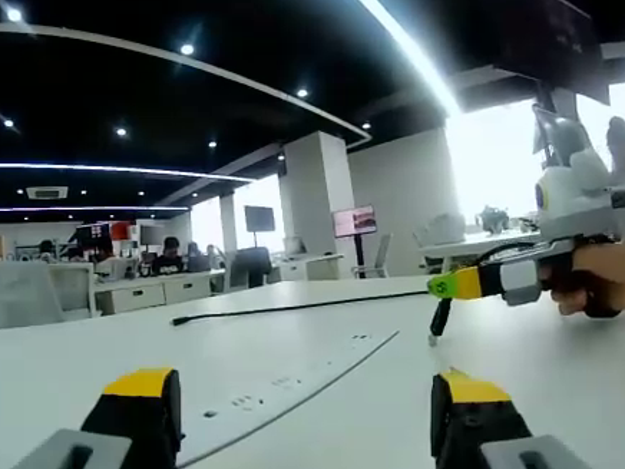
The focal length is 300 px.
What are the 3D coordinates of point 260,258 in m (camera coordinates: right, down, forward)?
(-0.411, 0.193, 2.361)

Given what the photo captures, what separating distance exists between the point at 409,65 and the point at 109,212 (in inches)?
248.33

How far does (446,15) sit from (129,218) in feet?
22.467

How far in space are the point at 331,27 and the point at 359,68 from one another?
813mm

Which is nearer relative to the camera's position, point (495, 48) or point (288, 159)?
point (495, 48)

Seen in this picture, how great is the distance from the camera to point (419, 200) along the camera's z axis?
193.89 inches

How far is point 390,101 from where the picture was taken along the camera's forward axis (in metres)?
3.946

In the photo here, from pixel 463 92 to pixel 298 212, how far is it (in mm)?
3108

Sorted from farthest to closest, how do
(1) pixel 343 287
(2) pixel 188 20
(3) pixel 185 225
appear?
(3) pixel 185 225 → (2) pixel 188 20 → (1) pixel 343 287

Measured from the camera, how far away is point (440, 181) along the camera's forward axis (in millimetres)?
4645

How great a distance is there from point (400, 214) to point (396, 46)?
3.007m

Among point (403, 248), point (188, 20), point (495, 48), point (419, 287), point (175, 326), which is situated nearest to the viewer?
point (175, 326)

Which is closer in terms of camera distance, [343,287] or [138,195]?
[343,287]

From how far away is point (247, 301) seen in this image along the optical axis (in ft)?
2.289

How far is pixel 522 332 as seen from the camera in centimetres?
24.4

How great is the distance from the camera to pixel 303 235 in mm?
4571

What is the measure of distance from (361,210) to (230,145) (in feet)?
8.212

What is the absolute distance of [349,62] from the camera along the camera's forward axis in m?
2.998

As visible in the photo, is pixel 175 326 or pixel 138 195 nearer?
pixel 175 326

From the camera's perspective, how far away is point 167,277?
84.94 inches

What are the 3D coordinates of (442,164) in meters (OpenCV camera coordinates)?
(2.154, -1.146, 4.591)

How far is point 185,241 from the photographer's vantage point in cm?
605.1

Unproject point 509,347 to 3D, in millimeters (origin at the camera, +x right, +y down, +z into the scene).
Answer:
(182, 104, 221)
